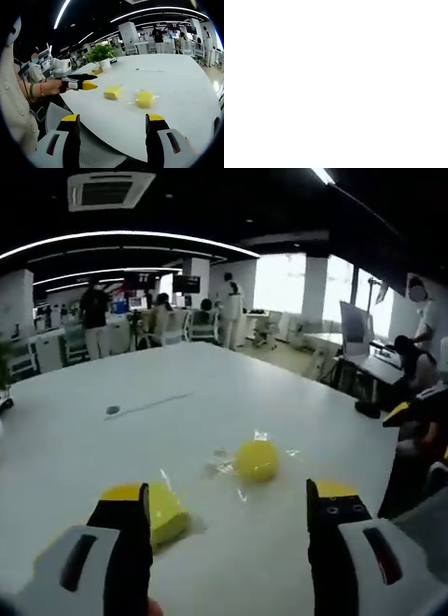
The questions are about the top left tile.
is the squarer block at column 112, row 92 thinner than 7.3 centimeters across
a. No
b. Yes
a.
